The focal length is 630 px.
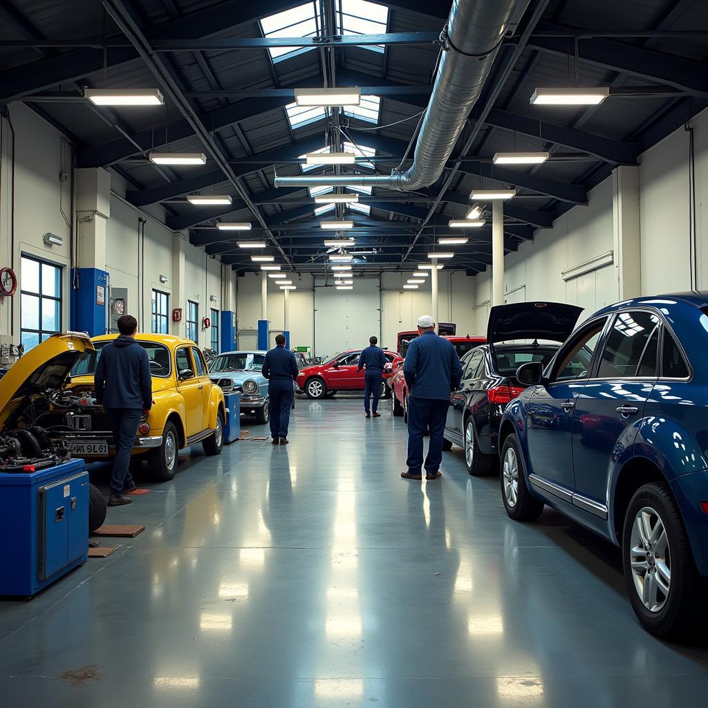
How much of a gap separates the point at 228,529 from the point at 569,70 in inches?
394

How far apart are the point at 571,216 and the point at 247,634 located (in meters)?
18.9

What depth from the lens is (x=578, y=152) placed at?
16109 mm

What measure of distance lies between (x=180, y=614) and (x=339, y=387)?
17651mm

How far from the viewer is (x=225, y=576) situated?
406 cm

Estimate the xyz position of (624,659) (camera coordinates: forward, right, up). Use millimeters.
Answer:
(2838, 1210, -1368)

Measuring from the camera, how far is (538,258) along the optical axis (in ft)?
77.3

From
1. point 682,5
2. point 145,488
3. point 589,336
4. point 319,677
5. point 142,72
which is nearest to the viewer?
point 319,677

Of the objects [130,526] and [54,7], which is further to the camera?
[54,7]

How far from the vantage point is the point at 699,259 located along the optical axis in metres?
11.9

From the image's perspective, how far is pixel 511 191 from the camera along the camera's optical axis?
51.3ft

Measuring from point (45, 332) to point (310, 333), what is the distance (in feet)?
76.6

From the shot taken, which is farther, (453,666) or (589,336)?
(589,336)

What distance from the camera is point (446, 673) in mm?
2742

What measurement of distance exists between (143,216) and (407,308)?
19.2m

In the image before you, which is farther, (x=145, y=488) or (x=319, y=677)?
(x=145, y=488)

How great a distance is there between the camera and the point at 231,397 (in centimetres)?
1038

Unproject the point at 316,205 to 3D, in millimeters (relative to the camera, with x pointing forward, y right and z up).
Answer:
(25078, -1489, 5888)

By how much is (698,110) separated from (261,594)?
1210 centimetres

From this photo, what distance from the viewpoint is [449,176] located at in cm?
1752

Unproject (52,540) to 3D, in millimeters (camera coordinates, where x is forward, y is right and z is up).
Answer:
(3816, -1815, -1120)

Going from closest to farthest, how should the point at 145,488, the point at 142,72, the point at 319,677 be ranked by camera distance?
1. the point at 319,677
2. the point at 145,488
3. the point at 142,72

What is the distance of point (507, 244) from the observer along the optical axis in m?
27.0
